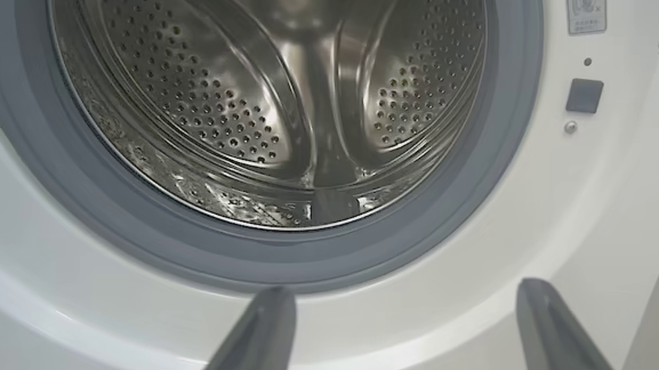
How far away from the viewer does the drum @ 286,51 sit, in metres?

0.687

Please report the distance between the lens and pixel 167,134. Answer in metres.

0.728

How much farther from the viewer is pixel 316,98 than pixel 244,257, in metres?

0.299

Does pixel 56,136 lie beyond 0.2 meters of the camera?

yes

camera to pixel 252,107 longer than camera to pixel 364,306?

yes

